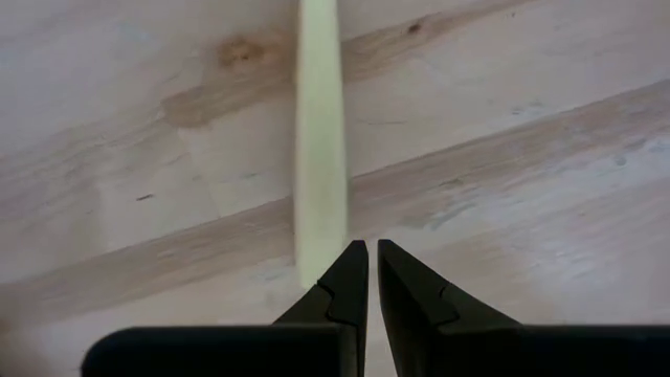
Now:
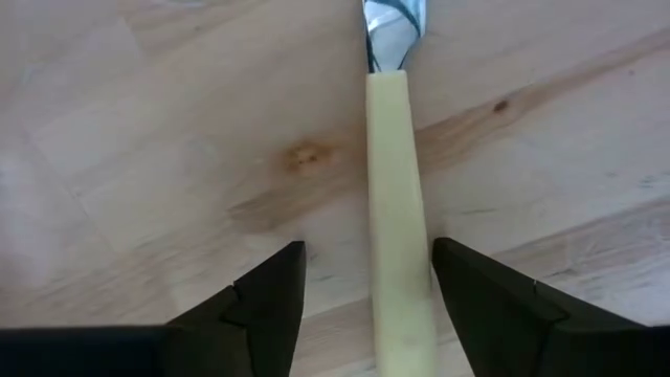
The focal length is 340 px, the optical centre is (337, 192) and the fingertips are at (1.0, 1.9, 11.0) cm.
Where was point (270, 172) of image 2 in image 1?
[204, 66]
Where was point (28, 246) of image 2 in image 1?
out of view
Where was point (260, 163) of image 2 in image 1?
[194, 57]
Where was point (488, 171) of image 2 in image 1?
[396, 86]
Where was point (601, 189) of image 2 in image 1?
[482, 113]
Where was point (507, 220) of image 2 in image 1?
[406, 133]
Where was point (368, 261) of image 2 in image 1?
[289, 161]
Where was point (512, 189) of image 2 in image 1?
[414, 105]
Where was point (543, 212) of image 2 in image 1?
[435, 128]
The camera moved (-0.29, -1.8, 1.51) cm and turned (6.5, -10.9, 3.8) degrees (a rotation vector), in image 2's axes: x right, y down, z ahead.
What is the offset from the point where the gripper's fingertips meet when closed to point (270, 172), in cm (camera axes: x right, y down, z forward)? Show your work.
In image 1: (204, 66)
Lens distortion: small
Without the rotation = (204, 66) rotated by (-6.5, 10.9, -3.8) degrees = (271, 120)
Disparity in y = 120 - 172 = -52 px
Pixels from centre = 120 - 192 = -72 px
Depth = (focal length * move down - pixels from centre * move ahead) / disparity = (340 * (-1.8) - (-72) * 1.51) / (-52) = (-612 - (-108.72)) / (-52) = -503.28 / (-52) = 9.7 cm
Right of the camera = (x - centre x) * depth / focal length = (270 - 337) * 9.7 / 340 = -1.9 cm
Down from the camera = (y - centre y) * depth / focal length = (172 - 192) * 9.7 / 340 = -0.6 cm
Offset = (right, down, depth) - fingertips = (-1.9, -0.6, 9.7) - (1.0, 1.9, 11.0) = (-2.9, -2.5, -1.3) cm
Is that point where the fingertips would close? no
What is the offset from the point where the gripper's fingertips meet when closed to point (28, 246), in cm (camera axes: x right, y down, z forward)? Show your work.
In image 1: out of view, so can't triangulate
Depth: about 10.7 cm
Right of the camera: about -9.9 cm
Down from the camera: about 1.7 cm
Offset = (right, down, depth) - fingertips = (-9.9, 1.7, 10.7) - (1.0, 1.9, 11.0) = (-10.9, -0.2, -0.3) cm
Is that point where the fingertips would close? no
